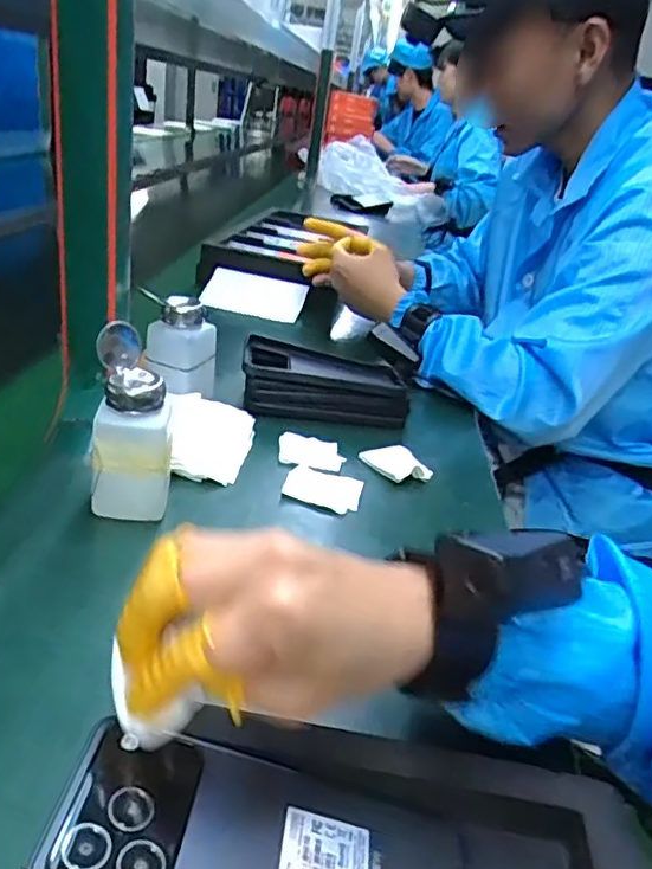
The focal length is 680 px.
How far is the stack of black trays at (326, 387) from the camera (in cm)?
70.6
